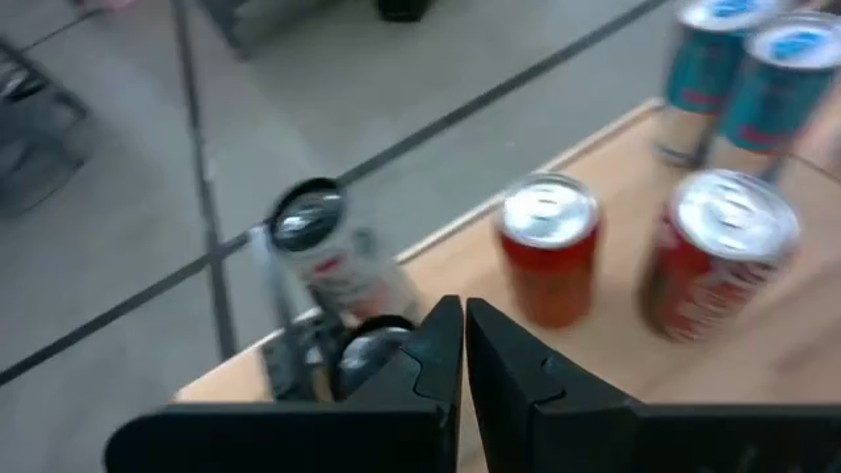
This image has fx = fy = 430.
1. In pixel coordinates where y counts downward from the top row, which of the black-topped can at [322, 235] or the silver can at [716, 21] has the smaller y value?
the silver can
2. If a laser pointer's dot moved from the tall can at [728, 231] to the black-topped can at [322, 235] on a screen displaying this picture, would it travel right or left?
left
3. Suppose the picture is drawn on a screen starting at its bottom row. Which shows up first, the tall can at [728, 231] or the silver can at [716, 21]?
the tall can
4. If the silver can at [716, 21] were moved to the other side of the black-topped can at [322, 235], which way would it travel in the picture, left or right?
left
